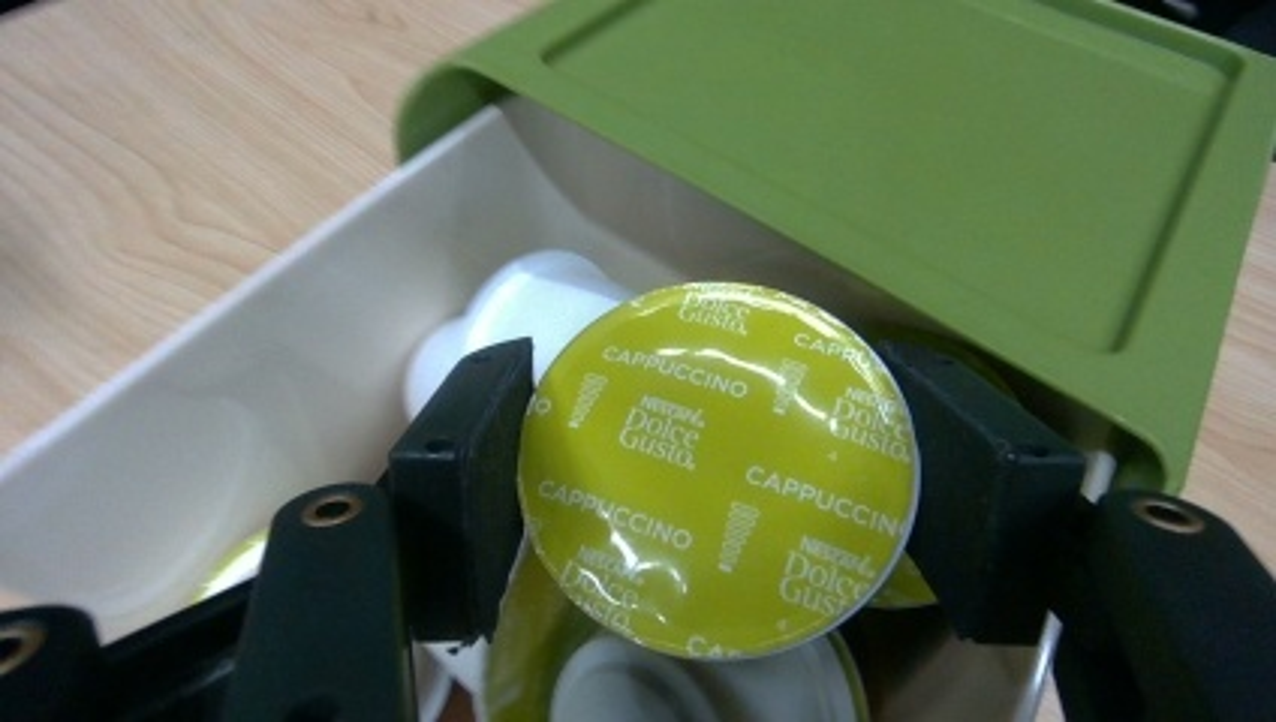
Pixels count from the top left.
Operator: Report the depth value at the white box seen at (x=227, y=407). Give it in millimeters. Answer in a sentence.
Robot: From where the picture was taken, the white box seen at (x=227, y=407) is about 120 mm away.
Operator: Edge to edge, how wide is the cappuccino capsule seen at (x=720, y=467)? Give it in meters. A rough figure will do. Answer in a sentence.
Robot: The cappuccino capsule seen at (x=720, y=467) is approximately 0.05 m in width.
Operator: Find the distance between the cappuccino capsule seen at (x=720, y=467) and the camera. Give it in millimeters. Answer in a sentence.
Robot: The range from the camera to the cappuccino capsule seen at (x=720, y=467) is 84 mm.
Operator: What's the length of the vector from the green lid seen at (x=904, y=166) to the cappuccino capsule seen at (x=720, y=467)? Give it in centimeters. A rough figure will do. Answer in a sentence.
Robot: Measured in 3D, the distance from the green lid seen at (x=904, y=166) to the cappuccino capsule seen at (x=720, y=467) is 7 cm.
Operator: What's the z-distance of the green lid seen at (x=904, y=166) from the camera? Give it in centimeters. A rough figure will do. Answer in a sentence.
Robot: In camera coordinates, the green lid seen at (x=904, y=166) has a depth of 12 cm.
